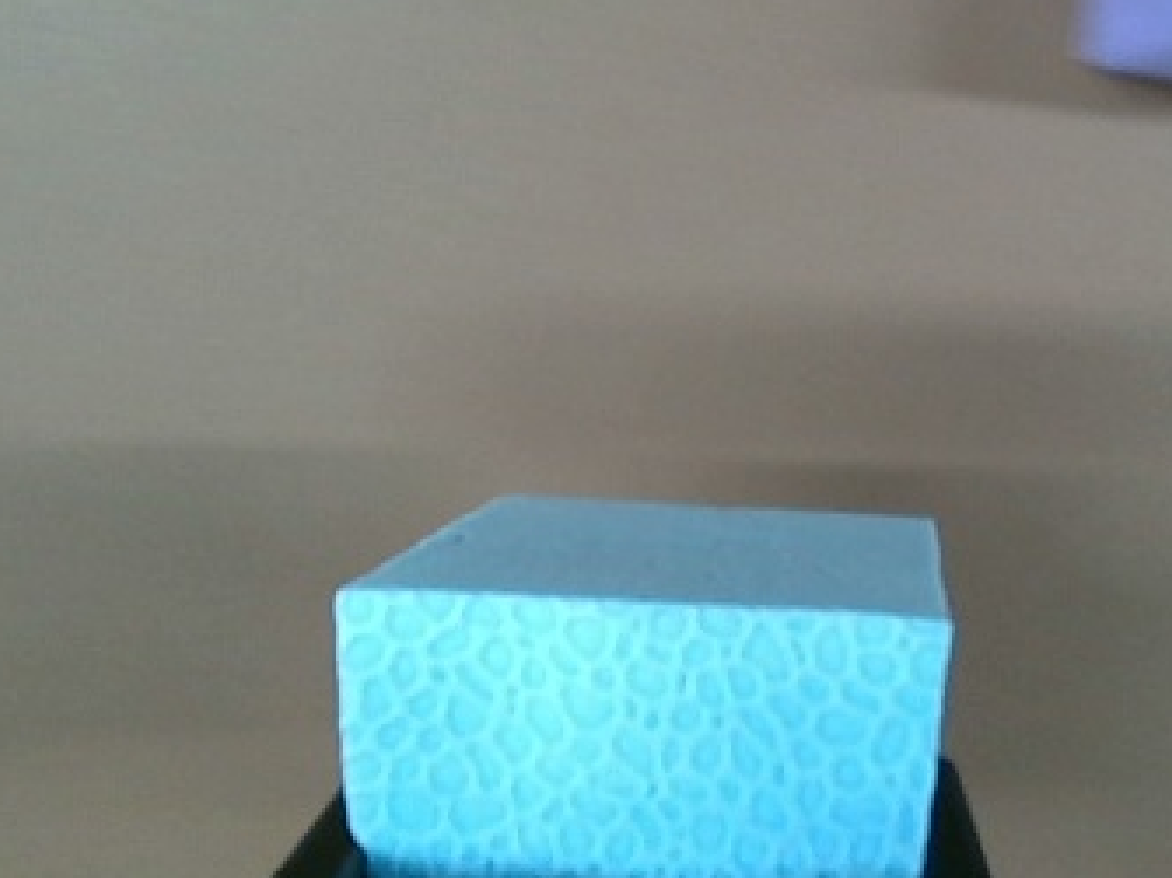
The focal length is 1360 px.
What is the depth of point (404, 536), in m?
0.290
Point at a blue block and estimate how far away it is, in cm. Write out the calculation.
Pixel: (641, 729)
Opposite edges: (355, 832), (925, 832)
Size in pixels = 925 − 355 = 570 px
True size ≈ 5.7 cm
Distance = focal length × true size ÷ size in pixels = 1360 × 5.7 ÷ 570 = 13.6 cm
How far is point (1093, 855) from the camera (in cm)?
31.6
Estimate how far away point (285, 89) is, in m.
0.275
